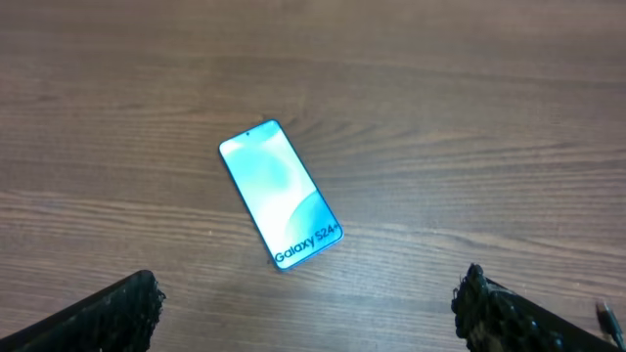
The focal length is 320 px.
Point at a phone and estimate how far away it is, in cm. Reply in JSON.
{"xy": [298, 226], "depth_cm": 32.1}
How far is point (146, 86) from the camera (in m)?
0.39
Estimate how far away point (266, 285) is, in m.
0.31
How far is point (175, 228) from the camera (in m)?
0.33
